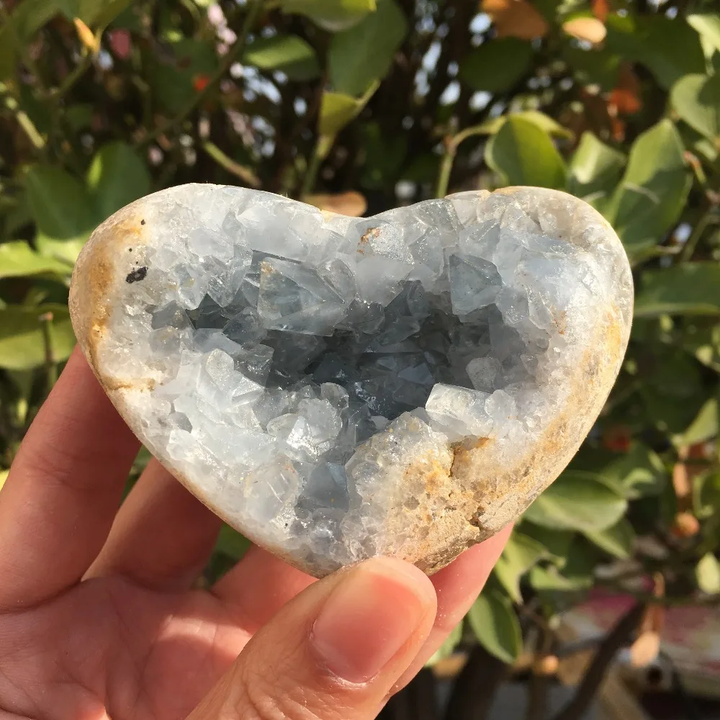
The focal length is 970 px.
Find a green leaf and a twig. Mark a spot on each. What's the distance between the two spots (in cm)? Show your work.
Green leaf: at (651, 189), depth ≈ 33.1 cm
Twig: at (49, 348), depth ≈ 33.8 cm
Offset in the image plane ≈ 21.4 cm
Depth offset = 33.8 − 33.1 = 0.7 cm
Distance = √(offset in the image plane² + depth offset²) = √(21.4² + 0.7²) = 21.4 cm
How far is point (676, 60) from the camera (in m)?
0.357
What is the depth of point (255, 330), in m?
0.277
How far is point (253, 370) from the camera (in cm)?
27.3
